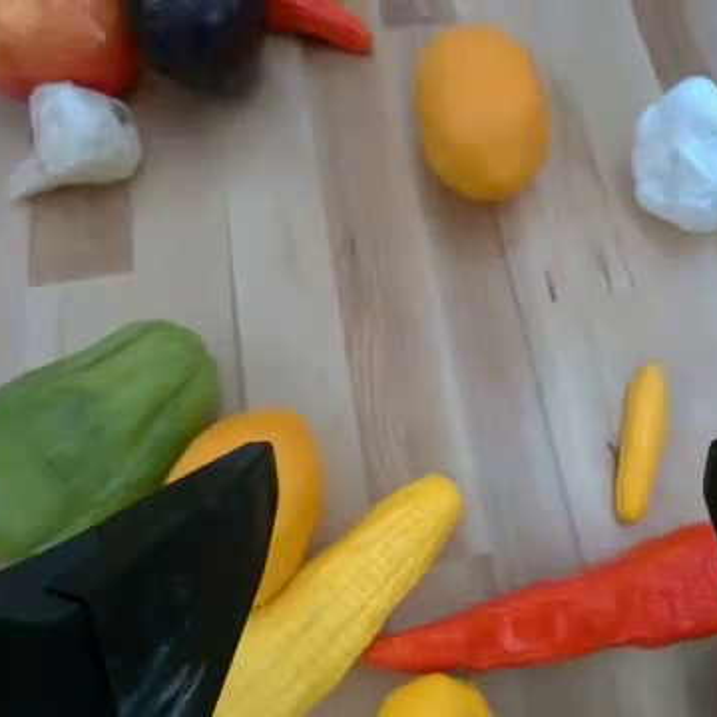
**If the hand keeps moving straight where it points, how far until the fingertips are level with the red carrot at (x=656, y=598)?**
8.1 cm.

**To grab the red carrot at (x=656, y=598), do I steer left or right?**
Right.

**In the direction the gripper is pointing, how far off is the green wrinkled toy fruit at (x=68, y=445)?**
9.0 cm.

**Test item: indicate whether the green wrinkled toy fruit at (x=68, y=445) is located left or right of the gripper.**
Left.

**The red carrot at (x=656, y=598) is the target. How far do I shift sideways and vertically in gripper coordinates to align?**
6.5 cm right, 9.6 cm down.

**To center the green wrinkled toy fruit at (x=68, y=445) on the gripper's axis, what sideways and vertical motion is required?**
12.9 cm left, 4.3 cm down.

